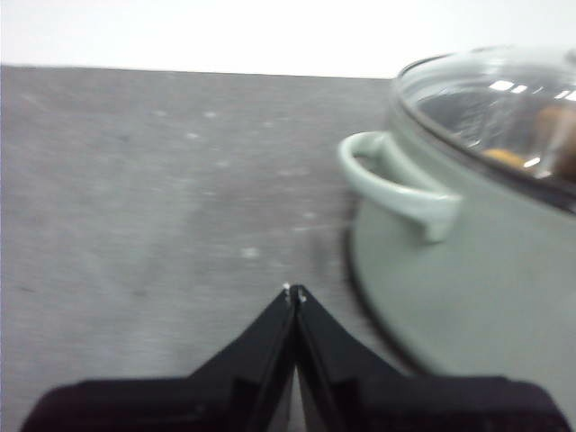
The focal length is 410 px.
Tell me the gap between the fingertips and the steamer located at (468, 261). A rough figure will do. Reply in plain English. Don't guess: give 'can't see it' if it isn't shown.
9 cm.

